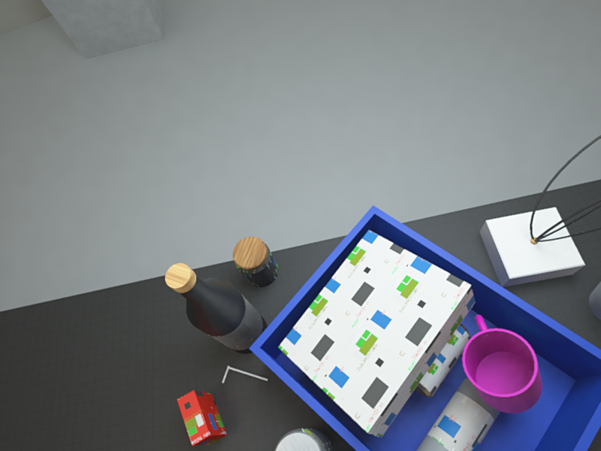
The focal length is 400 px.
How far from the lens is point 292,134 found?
2.129 metres

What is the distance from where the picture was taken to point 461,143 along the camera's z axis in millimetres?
1953

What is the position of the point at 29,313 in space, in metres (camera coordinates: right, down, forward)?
(-0.542, 0.175, 0.803)

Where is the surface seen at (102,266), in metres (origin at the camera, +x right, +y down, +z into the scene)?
(-0.954, 0.197, 1.934)

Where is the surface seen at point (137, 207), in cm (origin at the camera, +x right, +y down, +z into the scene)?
(-84.1, -9.5, 206.4)

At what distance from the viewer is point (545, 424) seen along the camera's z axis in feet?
1.942

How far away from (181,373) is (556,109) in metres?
2.097

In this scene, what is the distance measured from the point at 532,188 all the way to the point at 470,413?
5.029ft

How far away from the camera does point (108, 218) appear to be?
205.8 centimetres

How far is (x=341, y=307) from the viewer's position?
583 mm

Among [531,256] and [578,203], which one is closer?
[531,256]

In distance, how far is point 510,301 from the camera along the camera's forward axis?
1.858 ft

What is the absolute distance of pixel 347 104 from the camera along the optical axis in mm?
2170

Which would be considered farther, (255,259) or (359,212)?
(359,212)

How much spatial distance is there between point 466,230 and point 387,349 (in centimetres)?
33.5

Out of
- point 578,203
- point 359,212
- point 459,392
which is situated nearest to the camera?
point 459,392

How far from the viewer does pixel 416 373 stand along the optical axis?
0.519 m

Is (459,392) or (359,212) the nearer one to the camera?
(459,392)

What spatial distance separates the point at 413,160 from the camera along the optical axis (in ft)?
6.394

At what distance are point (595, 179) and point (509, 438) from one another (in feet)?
5.332

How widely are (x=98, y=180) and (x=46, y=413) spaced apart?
1.716 meters

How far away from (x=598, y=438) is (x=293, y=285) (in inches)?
20.19

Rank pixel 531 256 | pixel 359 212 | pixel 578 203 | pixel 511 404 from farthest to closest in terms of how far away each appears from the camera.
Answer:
pixel 359 212 > pixel 578 203 > pixel 531 256 > pixel 511 404
